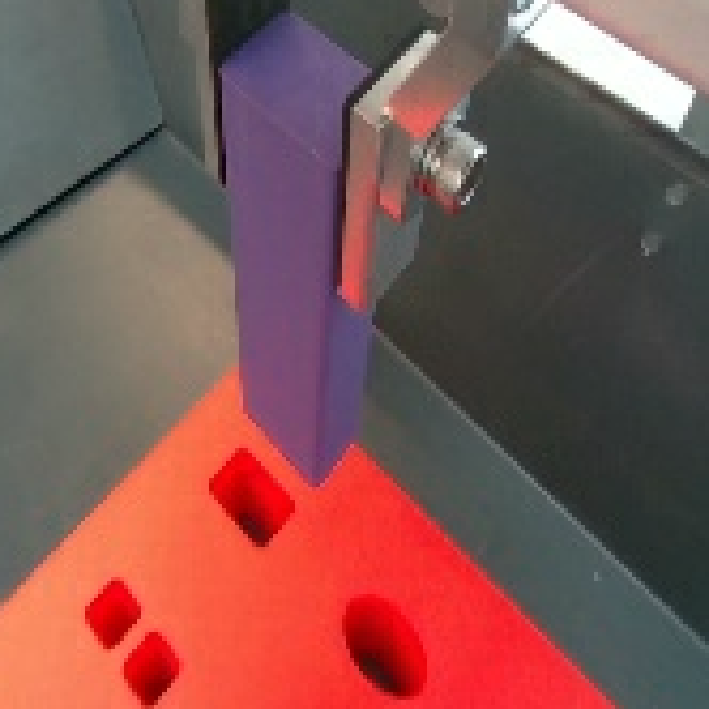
**Question:** What is the distance between the camera and pixel [536, 373]?
a: 0.634 m b: 0.365 m c: 0.210 m
**Answer:** b

**Question:** Checking: how far is pixel [335, 271] from my camera right now?
a: 0.091 m b: 0.144 m
**Answer:** b

**Question:** Depth reading at pixel [437, 91]?
a: 0.113 m b: 0.211 m
**Answer:** a

**Question:** How far is pixel [164, 518] located from pixel [536, 373]?
a: 0.120 m b: 0.550 m c: 0.200 m d: 0.331 m
**Answer:** c

**Question:** Does pixel [164, 518] or pixel [587, 339] sit farther from the camera?
a: pixel [587, 339] b: pixel [164, 518]
**Answer:** a

**Question:** Tell me how far it is between pixel [702, 617] and pixel [471, 480].
a: 0.184 m b: 0.117 m
**Answer:** b

